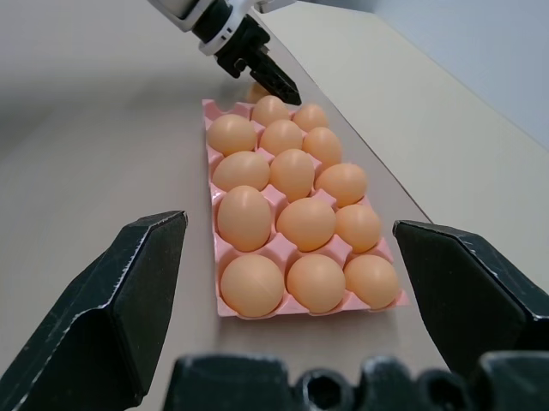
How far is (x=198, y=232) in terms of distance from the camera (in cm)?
26.8

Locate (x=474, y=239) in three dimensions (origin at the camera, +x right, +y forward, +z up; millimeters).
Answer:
(44, 73, -8)

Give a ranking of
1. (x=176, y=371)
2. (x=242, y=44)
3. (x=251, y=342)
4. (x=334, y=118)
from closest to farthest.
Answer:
1. (x=176, y=371)
2. (x=251, y=342)
3. (x=242, y=44)
4. (x=334, y=118)

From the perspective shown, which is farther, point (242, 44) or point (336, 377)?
point (242, 44)

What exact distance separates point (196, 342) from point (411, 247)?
6.22 inches

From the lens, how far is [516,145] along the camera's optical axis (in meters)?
0.54

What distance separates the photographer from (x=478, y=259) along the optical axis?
0.07 m

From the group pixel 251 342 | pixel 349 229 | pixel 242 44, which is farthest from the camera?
pixel 242 44

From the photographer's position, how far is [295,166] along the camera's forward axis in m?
0.28

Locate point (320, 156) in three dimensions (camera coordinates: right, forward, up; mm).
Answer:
(47, 320, 45)

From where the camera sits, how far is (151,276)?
0.235 ft

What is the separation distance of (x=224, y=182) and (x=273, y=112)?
0.12 m

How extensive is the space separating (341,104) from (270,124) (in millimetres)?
196

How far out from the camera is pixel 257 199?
0.24 metres

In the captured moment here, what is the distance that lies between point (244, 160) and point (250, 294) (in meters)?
0.11

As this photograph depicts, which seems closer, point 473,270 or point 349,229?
point 473,270

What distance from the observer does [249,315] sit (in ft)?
0.67

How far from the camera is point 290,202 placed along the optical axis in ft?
0.92

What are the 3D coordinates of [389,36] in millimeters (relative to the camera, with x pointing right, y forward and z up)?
(284, 802, 402)

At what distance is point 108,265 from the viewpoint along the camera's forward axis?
64 mm

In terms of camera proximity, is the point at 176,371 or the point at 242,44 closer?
the point at 176,371

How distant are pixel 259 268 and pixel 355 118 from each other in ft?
1.05
